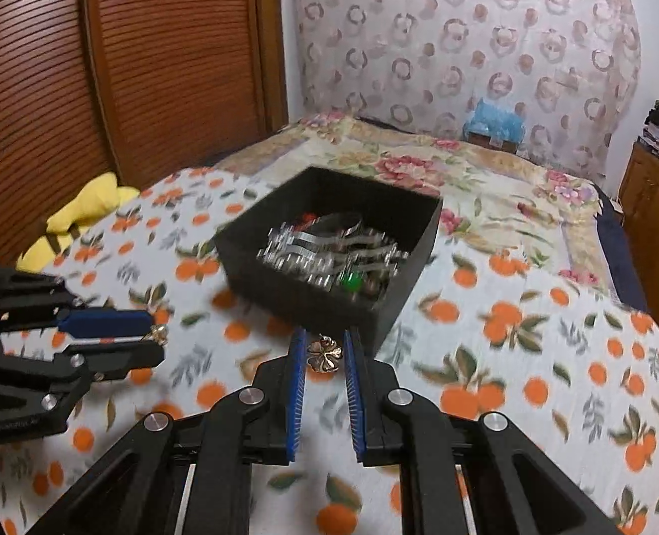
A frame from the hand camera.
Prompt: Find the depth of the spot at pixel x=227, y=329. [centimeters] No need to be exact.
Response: About 22 centimeters.

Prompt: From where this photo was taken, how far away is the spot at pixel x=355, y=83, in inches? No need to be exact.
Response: The depth is 73 inches.

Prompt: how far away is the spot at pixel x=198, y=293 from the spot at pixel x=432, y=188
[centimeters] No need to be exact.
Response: 86 centimeters

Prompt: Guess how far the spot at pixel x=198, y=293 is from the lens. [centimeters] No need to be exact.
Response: Roughly 25 centimeters from the viewpoint.

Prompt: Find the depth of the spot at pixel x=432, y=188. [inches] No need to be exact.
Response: Estimated at 37 inches.

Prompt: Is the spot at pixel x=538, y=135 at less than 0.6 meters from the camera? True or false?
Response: false

